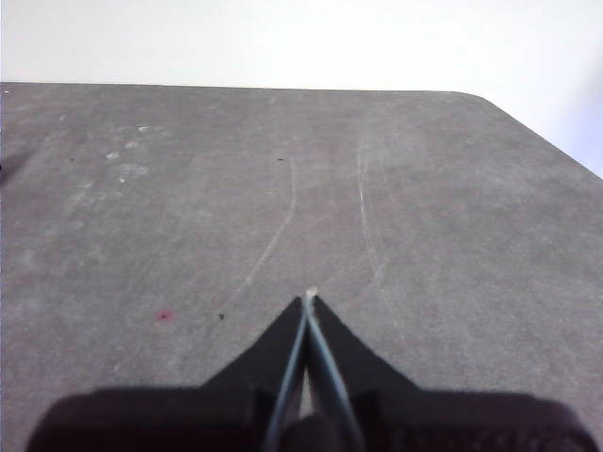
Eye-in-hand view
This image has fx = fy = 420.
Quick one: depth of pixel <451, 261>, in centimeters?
35.4 cm
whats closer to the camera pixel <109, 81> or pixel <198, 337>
pixel <198, 337>
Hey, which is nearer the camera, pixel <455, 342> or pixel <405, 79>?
pixel <455, 342>
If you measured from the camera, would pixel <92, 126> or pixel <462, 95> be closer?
pixel <92, 126>
